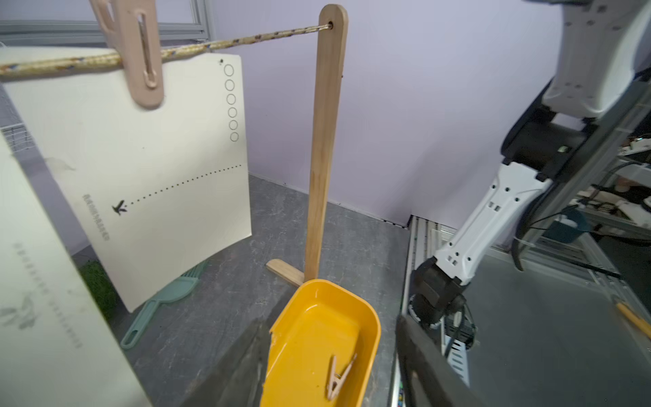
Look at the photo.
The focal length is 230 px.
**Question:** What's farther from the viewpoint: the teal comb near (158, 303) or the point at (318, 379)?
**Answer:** teal comb near (158, 303)

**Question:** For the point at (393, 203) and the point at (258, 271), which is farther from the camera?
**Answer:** point at (393, 203)

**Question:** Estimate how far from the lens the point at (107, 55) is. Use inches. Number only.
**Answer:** 4.0

